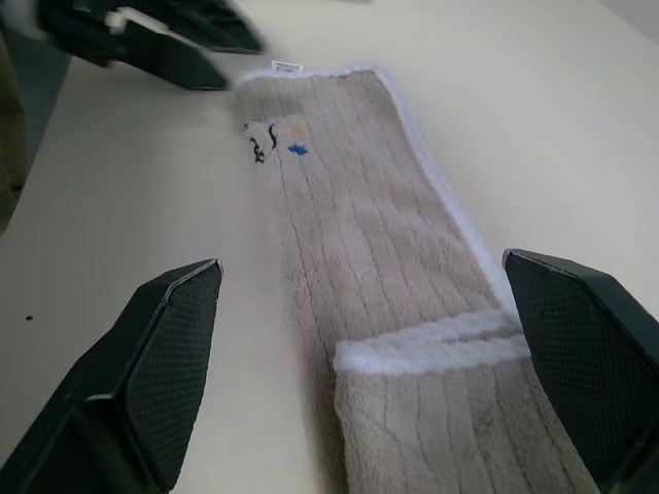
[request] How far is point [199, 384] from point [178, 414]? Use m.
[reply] 0.012 m.
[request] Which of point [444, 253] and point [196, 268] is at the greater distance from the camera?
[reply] Point [444, 253].
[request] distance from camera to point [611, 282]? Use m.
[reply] 0.072 m.
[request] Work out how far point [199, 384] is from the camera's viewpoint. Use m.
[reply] 0.083 m.
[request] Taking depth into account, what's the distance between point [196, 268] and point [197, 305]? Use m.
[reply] 0.011 m.
